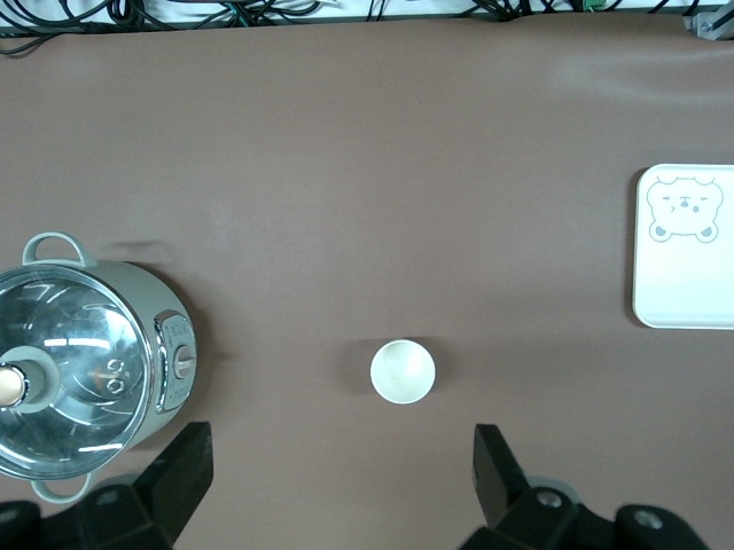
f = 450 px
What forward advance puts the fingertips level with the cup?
approx. 377 mm

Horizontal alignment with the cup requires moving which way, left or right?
right

